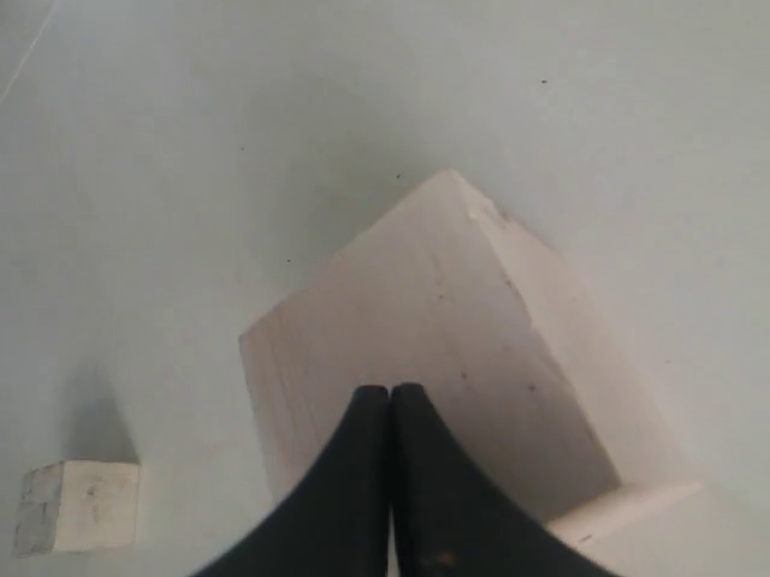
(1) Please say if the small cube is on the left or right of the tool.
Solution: Left!
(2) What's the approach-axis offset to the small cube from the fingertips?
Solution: 12.8 centimeters forward.
